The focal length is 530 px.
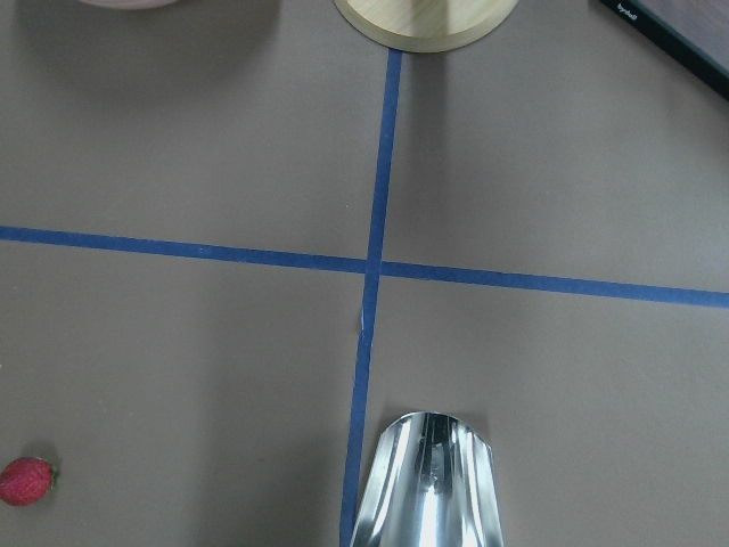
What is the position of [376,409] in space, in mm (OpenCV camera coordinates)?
(7, 93, 356)

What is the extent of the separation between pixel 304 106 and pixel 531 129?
0.526 feet

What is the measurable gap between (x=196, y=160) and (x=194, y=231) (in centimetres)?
5.2

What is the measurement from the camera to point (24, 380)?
371 mm

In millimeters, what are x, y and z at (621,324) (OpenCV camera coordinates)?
(171, 35, 352)

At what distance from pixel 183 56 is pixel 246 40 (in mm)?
48

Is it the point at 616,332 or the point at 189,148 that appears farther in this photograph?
the point at 189,148

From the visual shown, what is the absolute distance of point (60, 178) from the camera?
38.2 cm

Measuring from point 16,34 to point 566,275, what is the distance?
0.440m

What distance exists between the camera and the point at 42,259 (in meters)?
0.378

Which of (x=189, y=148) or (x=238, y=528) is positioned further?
(x=189, y=148)

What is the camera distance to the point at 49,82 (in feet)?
1.278

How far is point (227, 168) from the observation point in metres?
0.376

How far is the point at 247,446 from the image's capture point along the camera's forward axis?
1.176 feet

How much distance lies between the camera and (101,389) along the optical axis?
367 millimetres

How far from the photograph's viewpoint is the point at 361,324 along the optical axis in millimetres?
361

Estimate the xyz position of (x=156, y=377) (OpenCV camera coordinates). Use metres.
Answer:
(-0.145, 0.074, 0.366)

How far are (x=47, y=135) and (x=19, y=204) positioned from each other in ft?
0.179

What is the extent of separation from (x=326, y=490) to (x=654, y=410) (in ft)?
0.732

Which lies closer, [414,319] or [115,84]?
[414,319]

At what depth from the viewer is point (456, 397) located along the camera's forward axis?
354 mm
